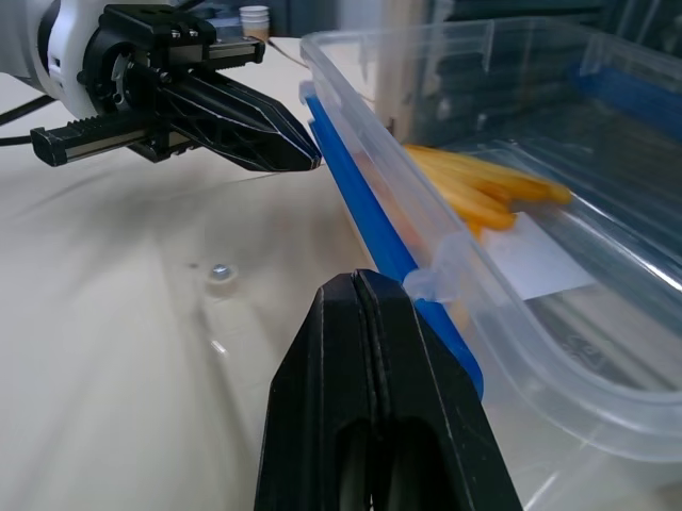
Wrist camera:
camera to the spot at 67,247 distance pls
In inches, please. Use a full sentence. Seen from the camera, the spot at 67,247 lies at a depth of 10.3 inches.
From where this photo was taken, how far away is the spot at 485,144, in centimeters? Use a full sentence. The spot at 485,144 is at a depth of 27.4 centimeters.
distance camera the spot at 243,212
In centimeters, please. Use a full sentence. Looking through the camera, the spot at 243,212 is about 28.6 centimeters away.
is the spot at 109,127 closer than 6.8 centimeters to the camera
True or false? False
